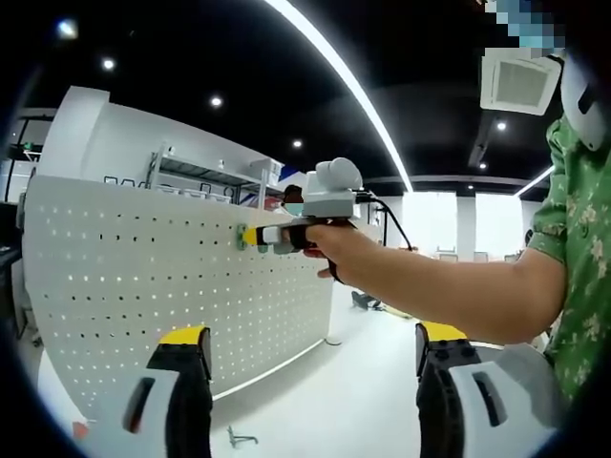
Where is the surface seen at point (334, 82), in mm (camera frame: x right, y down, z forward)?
(300, -1868, 1968)

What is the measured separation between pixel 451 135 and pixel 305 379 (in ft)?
12.757

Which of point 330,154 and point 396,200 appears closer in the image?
point 330,154

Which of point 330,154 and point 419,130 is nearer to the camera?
point 419,130

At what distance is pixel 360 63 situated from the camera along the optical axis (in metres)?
1.616

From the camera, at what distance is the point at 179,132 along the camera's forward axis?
2099 mm

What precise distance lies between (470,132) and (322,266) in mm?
3685

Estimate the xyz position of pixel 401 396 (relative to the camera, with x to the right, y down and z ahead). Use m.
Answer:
(0.195, 0.347, 0.294)

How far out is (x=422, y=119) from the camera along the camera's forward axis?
2.421 meters

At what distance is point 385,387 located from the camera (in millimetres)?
334

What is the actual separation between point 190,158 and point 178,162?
68.1 centimetres

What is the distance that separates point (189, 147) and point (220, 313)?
285.9 cm

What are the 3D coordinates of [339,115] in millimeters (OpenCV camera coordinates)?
(448, -1820, 2714)

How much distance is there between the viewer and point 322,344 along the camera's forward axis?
1.827 feet

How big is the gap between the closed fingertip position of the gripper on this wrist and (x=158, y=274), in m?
0.220

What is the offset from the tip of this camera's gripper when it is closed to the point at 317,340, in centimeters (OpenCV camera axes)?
(2.5, 27.6, 43.8)

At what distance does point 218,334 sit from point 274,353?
0.172 meters

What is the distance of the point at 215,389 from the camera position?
10.45 inches

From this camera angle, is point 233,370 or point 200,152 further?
point 200,152

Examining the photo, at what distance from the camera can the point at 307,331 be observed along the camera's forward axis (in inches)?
20.19

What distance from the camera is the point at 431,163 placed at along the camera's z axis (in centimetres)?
382.1

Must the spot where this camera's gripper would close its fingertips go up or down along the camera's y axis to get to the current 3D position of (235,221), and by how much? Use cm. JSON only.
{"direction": "up", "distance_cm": 7.1}

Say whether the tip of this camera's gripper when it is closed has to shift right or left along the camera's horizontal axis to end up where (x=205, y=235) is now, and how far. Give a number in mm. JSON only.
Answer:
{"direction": "left", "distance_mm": 154}

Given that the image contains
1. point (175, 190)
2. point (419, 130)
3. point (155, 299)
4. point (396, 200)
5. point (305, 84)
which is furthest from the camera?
point (396, 200)

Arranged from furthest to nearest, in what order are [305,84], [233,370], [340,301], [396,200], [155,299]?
[396,200] > [305,84] > [340,301] > [233,370] > [155,299]

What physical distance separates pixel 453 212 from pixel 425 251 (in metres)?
1.475

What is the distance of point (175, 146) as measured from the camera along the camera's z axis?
209.3 centimetres
